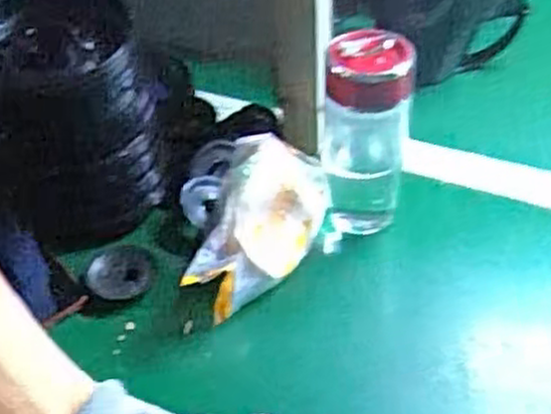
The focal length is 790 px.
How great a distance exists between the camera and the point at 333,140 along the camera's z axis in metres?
0.687

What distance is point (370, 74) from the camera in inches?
24.19

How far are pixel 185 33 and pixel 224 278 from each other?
43.4 centimetres

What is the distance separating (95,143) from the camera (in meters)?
0.645

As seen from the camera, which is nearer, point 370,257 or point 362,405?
point 362,405

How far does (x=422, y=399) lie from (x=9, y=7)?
1.532 ft

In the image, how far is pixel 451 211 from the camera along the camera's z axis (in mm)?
729

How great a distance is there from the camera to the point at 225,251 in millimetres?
638

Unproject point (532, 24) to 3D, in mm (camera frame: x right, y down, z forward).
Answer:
(298, -212, 945)

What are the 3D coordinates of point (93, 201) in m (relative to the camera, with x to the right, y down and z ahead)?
(-0.156, -0.005, 0.675)

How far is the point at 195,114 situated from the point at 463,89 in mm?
315

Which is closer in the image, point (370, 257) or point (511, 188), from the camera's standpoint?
point (370, 257)

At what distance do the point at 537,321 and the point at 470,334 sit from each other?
0.055m

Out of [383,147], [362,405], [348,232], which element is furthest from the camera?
[348,232]

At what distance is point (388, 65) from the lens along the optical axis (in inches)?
24.36

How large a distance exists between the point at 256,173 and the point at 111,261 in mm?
146

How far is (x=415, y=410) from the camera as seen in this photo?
0.587 m

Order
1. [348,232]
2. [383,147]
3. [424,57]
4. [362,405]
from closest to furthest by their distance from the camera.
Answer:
[362,405] < [383,147] < [348,232] < [424,57]

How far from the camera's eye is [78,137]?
637 mm

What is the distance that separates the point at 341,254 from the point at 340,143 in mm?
100

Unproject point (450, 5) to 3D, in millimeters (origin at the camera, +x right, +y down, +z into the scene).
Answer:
(188, -218, 874)

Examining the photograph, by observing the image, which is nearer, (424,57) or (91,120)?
(91,120)

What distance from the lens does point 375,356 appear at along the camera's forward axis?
2.055 ft
